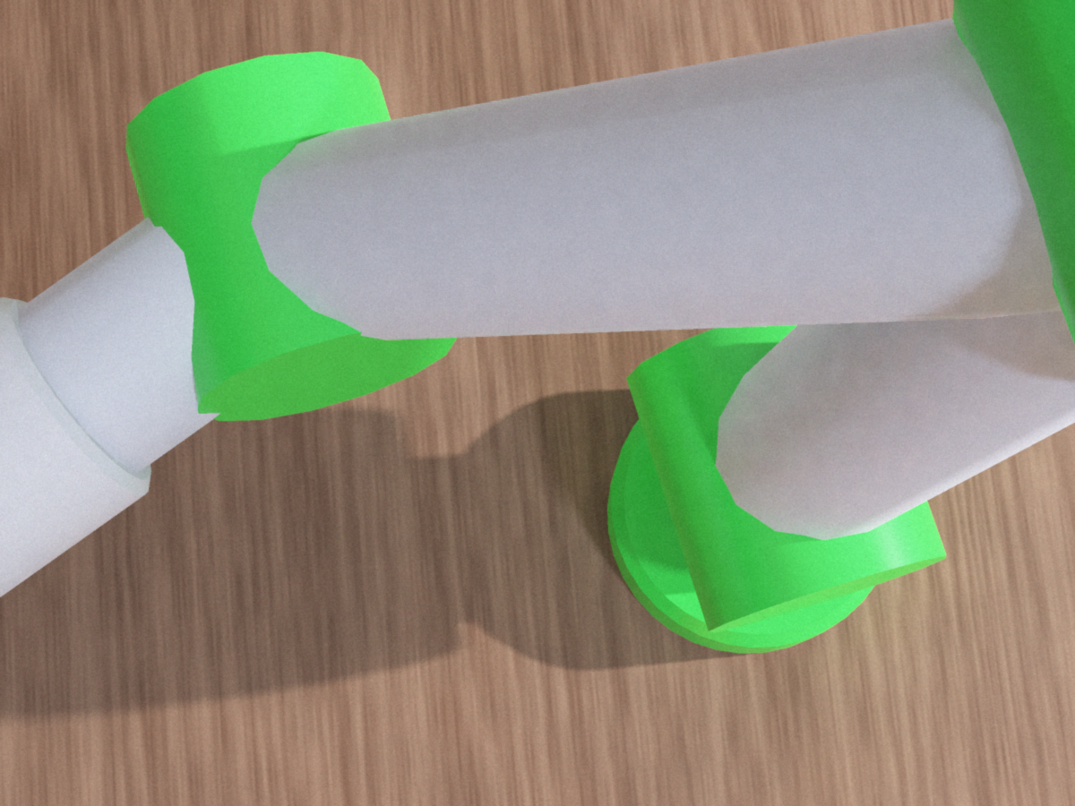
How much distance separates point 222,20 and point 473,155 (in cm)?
29.5

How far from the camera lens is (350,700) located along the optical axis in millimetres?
618

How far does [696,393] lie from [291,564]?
18.4 cm

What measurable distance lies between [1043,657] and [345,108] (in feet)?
1.023

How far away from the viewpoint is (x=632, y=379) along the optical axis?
535mm

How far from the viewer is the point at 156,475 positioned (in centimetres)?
63.4

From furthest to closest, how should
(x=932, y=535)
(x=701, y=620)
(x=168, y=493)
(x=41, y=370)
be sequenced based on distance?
(x=168, y=493) > (x=701, y=620) > (x=932, y=535) > (x=41, y=370)

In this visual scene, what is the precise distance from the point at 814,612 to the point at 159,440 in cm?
22.4

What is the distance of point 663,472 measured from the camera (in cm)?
52.9

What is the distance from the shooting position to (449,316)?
428 mm

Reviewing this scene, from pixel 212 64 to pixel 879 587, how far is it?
0.994 feet

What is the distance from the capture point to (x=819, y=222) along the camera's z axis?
0.332 m

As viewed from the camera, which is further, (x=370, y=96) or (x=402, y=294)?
(x=370, y=96)

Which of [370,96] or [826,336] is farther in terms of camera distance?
[370,96]

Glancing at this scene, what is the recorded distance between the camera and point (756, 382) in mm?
474

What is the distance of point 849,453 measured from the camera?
42.7 cm

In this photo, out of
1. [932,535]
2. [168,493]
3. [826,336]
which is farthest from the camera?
[168,493]

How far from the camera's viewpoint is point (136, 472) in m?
0.498

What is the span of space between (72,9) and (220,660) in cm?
24.5

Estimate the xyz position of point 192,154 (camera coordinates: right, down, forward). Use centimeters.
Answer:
(-8.9, -6.4, 47.3)

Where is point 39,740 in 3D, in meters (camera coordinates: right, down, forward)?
(-0.168, 0.114, 0.615)

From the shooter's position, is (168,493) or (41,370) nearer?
(41,370)

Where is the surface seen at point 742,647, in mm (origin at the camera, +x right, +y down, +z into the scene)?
(67, 80, 598)
